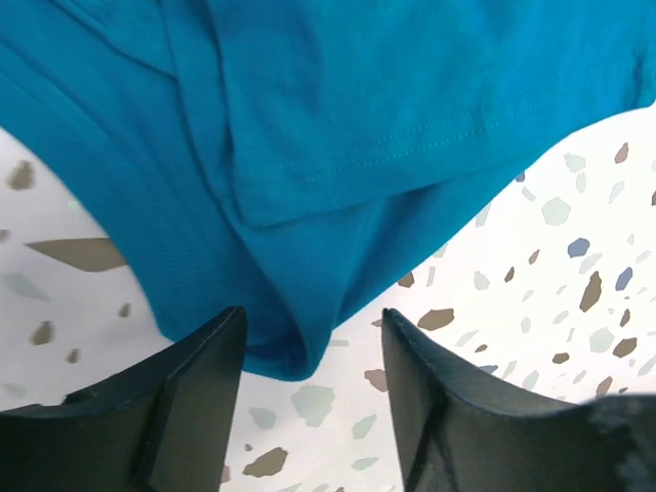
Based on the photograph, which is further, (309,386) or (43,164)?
(309,386)

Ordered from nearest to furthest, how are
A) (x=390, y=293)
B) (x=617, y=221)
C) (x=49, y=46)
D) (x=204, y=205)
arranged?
(x=49, y=46)
(x=204, y=205)
(x=390, y=293)
(x=617, y=221)

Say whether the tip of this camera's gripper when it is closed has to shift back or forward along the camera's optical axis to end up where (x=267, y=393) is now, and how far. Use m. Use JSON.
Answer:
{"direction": "forward", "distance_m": 0.041}

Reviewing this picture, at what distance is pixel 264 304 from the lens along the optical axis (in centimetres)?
16.8

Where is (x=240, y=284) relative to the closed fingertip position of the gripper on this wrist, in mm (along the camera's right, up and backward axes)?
(-30, 10, -15)

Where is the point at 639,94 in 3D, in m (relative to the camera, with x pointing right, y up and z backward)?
(0.138, 0.070, -0.178)

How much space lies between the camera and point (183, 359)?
9.3 cm

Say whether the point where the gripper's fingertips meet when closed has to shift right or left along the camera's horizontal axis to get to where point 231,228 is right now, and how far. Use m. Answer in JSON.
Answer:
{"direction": "left", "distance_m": 0.032}

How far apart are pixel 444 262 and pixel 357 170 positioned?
0.075 meters

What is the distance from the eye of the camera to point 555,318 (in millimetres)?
235

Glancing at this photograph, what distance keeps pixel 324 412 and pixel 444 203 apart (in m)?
0.121

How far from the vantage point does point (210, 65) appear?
5.20 inches

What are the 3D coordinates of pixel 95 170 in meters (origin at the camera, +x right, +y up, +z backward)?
(-0.080, 0.026, -0.132)

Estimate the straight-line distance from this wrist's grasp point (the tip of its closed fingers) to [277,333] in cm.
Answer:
3.2

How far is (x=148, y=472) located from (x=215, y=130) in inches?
4.21

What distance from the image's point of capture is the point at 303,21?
5.08 inches

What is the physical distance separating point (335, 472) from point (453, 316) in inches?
4.32

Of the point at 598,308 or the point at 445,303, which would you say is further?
the point at 598,308

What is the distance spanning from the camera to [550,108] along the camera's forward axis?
0.531 feet

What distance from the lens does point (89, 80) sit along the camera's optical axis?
0.403 ft

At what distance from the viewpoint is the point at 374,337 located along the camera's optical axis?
198 millimetres

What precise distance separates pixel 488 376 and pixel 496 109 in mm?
110

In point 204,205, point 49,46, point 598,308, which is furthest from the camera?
point 598,308

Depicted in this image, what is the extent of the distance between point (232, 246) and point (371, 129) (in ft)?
0.227

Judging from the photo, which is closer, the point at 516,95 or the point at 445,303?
the point at 516,95

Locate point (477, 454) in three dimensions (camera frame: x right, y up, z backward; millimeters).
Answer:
(20, -29, -55)

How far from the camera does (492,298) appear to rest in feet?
0.702
